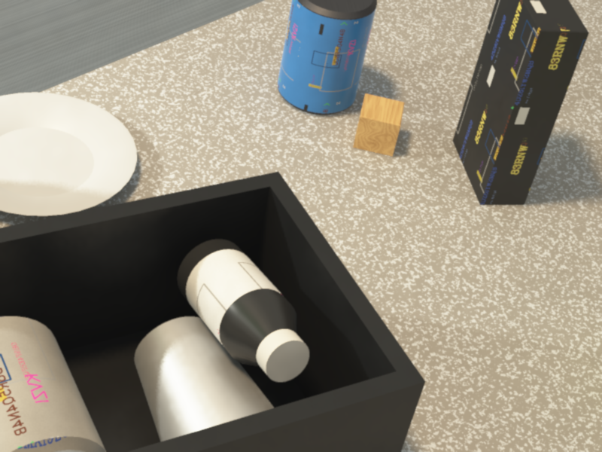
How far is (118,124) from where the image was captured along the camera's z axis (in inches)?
39.43

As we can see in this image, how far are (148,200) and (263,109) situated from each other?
1.036 ft

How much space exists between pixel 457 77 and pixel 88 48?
0.425 metres

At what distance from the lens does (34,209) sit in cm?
91.0

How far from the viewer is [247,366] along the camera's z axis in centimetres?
84.1

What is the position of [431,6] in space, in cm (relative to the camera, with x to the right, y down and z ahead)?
(13.9, -23.3, 125.6)

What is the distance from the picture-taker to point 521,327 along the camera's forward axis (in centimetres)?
91.9

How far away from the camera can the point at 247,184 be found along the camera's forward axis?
80.6 cm

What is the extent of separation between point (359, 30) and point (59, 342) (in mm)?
392

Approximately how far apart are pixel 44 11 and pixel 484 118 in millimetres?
500

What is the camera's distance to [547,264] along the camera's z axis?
97.8 cm

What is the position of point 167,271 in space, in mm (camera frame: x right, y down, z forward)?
(-93, 32, 819)

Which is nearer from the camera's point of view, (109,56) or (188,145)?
(188,145)

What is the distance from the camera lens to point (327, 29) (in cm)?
101.6

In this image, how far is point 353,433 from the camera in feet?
2.301

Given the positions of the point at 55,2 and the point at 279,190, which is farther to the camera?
the point at 55,2

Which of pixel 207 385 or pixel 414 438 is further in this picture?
pixel 414 438
